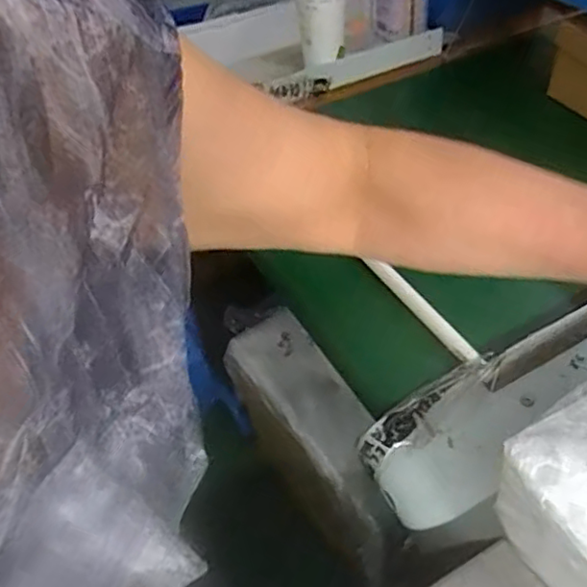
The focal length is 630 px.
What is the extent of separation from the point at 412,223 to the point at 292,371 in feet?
2.522

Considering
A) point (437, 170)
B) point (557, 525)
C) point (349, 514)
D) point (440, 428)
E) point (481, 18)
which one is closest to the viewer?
point (437, 170)

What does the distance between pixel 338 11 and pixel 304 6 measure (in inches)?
2.20

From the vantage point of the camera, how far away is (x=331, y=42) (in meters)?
1.052

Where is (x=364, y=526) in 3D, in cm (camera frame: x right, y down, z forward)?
(10.4, 33.9, 91.0)

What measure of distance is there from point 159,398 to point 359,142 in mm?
167

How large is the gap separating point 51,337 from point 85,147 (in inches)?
2.16

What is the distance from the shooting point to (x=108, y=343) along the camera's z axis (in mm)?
215

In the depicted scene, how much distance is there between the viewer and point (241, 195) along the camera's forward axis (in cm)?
28.1

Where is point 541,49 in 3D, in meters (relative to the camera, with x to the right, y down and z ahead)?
(0.402, -0.396, 0.998)

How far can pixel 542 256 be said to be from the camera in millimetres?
296

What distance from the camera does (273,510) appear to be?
1.230m

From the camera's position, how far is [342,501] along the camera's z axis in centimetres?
92.6

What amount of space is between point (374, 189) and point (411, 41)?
91.4 centimetres

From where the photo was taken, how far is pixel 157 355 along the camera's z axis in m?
0.223

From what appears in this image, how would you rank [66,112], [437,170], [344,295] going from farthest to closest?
[344,295] > [437,170] > [66,112]

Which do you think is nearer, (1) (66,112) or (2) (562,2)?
(1) (66,112)

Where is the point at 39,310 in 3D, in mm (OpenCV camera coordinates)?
(-68, 5, 179)

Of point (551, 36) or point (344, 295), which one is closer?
point (344, 295)

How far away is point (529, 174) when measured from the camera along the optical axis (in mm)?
304

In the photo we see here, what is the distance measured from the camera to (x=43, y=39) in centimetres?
17.6

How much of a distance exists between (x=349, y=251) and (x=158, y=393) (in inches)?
6.31

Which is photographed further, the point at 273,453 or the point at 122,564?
the point at 273,453
